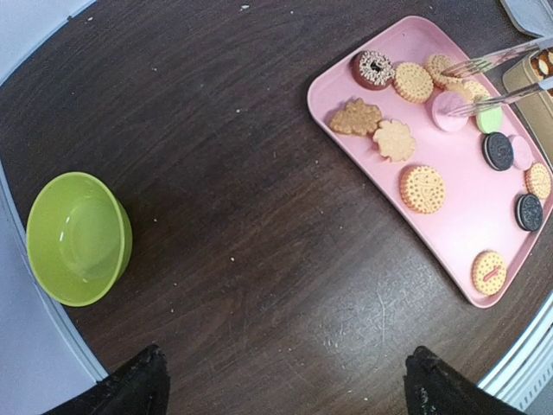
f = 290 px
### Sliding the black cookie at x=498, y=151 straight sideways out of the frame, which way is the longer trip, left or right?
Left.

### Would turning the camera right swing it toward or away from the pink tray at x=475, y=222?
Toward.

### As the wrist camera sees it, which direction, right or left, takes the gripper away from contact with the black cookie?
Left.

